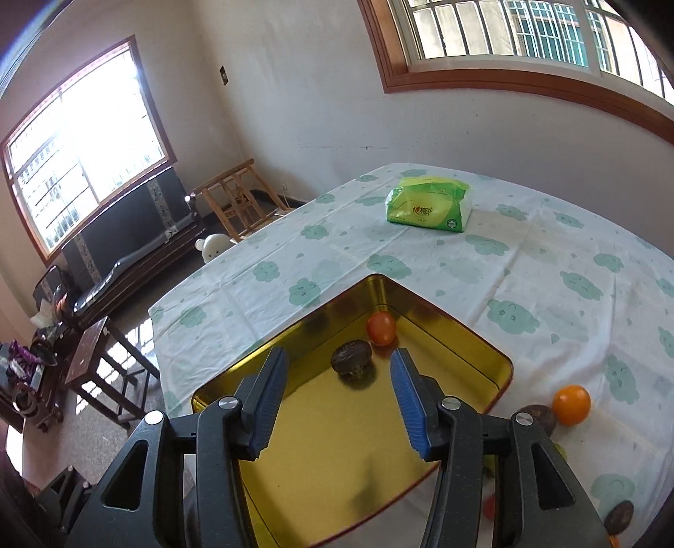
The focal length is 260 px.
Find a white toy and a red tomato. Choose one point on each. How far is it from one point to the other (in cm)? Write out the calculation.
White toy: pixel (216, 244), depth ≈ 139.8 cm
Red tomato: pixel (380, 326), depth ≈ 24.9 cm
Offset across the image ≈ 81.1 cm
Depth offset = 139.8 - 24.9 = 114.9 cm
Total distance = sqrt(offset across the image^2 + depth offset^2) = sqrt(81.1^2 + 114.9^2) = 140.6 cm
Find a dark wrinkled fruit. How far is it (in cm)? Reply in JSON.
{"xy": [541, 413], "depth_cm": 13.7}
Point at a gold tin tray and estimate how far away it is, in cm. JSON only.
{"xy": [338, 459], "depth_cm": 18.3}
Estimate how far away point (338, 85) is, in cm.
93.1
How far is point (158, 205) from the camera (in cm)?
195.6
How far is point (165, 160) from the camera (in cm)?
200.8
